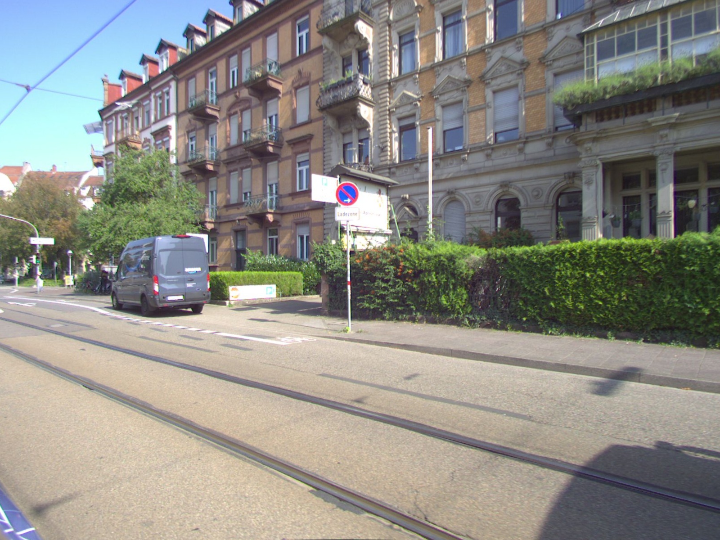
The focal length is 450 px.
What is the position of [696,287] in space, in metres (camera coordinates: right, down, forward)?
(6.02, 0.31, 8.24)

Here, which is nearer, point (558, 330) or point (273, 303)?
point (558, 330)

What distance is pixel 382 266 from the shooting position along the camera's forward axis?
41.2ft

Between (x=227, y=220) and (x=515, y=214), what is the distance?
17.8 metres

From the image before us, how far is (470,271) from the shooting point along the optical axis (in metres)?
11.0

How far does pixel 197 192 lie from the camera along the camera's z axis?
30.3 metres

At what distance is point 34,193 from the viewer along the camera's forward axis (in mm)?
50320

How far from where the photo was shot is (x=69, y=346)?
9.12m

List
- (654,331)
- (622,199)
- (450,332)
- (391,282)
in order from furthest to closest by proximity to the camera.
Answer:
(622,199), (391,282), (450,332), (654,331)

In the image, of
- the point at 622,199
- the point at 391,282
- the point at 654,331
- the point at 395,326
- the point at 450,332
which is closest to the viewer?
the point at 654,331

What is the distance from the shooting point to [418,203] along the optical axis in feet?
62.8

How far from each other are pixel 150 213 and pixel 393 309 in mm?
18923

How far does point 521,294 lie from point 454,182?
8563 mm

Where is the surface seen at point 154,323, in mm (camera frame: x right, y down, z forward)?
(-6273, 1592, 13467)

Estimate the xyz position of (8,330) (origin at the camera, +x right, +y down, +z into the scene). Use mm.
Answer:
(-9760, 1617, 12161)

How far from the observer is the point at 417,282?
11.9 m

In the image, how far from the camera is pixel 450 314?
452 inches

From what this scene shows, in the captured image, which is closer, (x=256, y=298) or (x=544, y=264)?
(x=544, y=264)

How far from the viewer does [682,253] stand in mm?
8338

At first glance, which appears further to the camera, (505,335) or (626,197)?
(626,197)

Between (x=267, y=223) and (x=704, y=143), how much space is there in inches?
736

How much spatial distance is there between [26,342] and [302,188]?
707 inches

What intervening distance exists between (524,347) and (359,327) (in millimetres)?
4557
